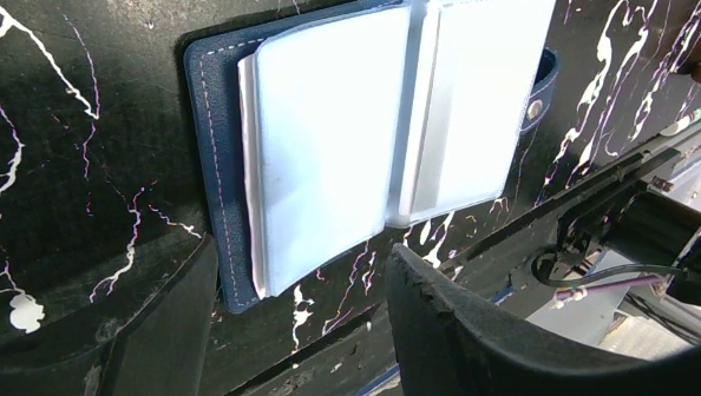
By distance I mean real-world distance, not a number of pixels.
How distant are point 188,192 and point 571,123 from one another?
25.2 centimetres

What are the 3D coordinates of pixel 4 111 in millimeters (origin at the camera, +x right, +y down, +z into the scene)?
(-77, -19, 106)

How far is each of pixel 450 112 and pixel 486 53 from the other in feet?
0.082

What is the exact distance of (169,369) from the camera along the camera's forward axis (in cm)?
10.0

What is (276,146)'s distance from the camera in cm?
15.2

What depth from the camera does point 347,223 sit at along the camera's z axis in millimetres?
199

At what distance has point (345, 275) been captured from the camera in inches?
9.29

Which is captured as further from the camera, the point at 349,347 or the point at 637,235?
the point at 637,235

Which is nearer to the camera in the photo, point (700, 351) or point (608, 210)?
point (700, 351)

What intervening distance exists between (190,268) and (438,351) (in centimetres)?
6.0

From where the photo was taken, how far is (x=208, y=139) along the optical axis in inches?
5.57

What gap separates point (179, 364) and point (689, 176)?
2.175 feet

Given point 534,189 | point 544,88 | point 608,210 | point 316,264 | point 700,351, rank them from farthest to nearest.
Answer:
1. point 608,210
2. point 534,189
3. point 544,88
4. point 316,264
5. point 700,351

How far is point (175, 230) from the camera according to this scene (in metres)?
0.156

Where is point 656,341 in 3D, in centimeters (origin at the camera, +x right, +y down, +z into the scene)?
(46.9, 22.1, 83.0)

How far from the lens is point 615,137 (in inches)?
15.32

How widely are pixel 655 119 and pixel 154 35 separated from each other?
0.427 meters

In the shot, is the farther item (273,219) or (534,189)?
(534,189)

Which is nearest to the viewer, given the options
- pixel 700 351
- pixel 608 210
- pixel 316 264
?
pixel 700 351

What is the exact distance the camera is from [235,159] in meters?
0.151

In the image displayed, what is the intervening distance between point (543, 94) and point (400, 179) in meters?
0.079

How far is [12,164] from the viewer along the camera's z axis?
4.45 inches

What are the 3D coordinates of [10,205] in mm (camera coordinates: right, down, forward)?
(-84, 2, 117)
